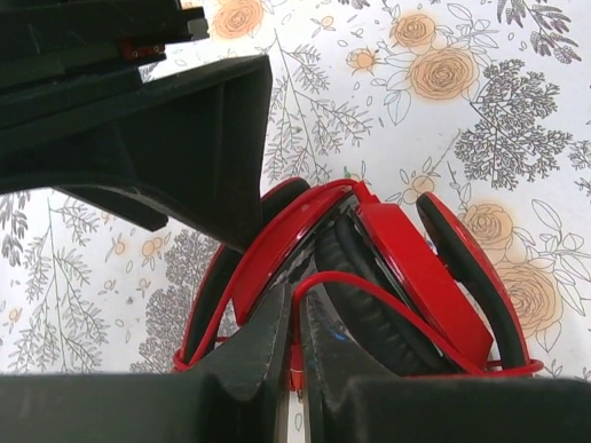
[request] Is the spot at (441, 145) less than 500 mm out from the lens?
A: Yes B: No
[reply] A
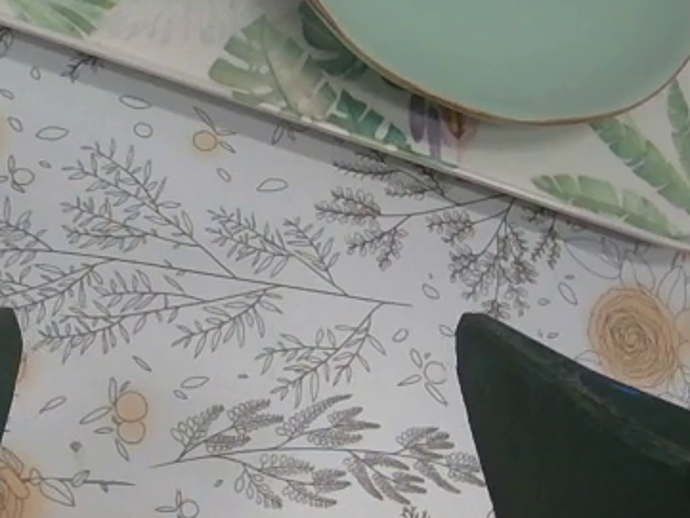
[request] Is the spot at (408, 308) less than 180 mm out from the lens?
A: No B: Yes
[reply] A
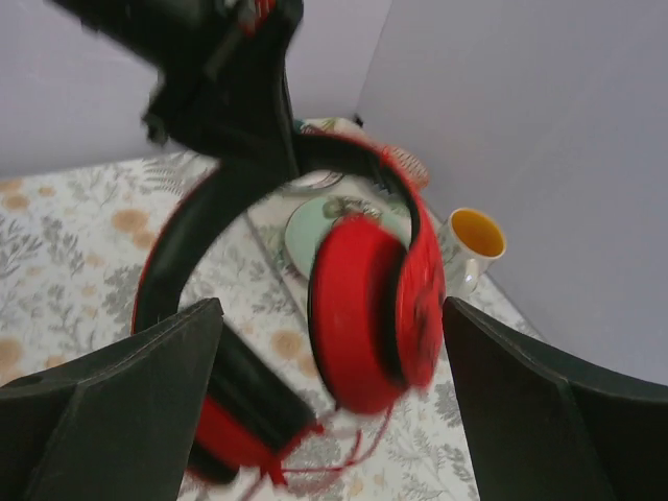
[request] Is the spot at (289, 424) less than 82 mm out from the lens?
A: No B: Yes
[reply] A
